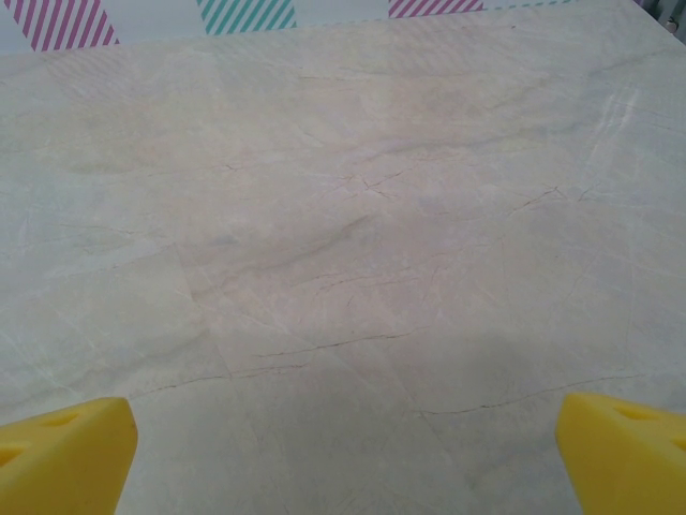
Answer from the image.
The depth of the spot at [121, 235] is 22.6 cm.
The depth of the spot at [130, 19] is 39.0 cm.
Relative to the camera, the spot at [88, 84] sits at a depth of 34.1 cm.
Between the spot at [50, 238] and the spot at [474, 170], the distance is 23.8 cm.
